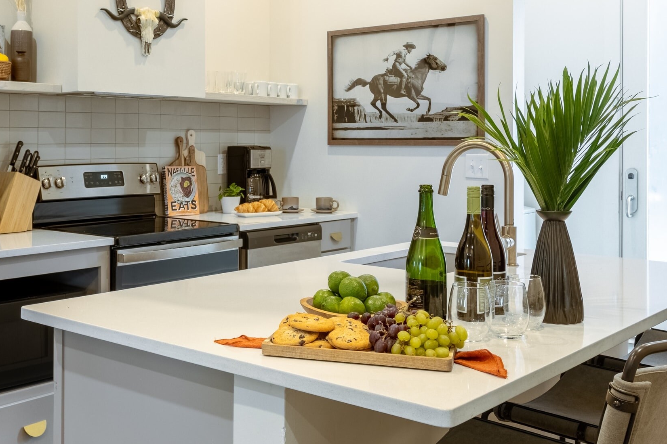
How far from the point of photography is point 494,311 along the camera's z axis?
6.01 ft

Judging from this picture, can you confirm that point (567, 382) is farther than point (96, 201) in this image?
No

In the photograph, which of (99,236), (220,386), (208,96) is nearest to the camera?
(220,386)

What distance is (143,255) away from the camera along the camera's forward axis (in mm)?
3421

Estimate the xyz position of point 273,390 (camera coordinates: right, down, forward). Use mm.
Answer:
(-111, 297, 1556)

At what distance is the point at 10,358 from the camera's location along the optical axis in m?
2.99

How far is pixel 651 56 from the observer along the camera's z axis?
16.7 ft

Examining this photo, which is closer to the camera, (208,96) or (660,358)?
(660,358)

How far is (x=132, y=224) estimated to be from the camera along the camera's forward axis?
4.09m

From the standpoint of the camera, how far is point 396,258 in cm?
316

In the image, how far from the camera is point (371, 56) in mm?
4591

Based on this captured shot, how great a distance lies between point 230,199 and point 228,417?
286 centimetres

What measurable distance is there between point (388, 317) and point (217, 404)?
373 millimetres

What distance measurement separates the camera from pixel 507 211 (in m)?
2.18

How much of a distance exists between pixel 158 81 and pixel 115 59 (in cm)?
28

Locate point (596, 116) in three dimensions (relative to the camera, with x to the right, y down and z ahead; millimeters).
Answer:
(595, -249, 2034)

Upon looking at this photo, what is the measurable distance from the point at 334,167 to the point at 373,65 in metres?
0.62

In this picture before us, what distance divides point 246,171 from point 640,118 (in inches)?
90.5

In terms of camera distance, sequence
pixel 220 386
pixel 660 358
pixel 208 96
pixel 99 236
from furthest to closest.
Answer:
pixel 208 96, pixel 99 236, pixel 660 358, pixel 220 386

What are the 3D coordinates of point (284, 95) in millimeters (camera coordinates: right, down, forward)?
(-286, -726, 4816)

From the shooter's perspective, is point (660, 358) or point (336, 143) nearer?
point (660, 358)

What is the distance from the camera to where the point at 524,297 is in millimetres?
1912

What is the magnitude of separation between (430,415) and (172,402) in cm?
63
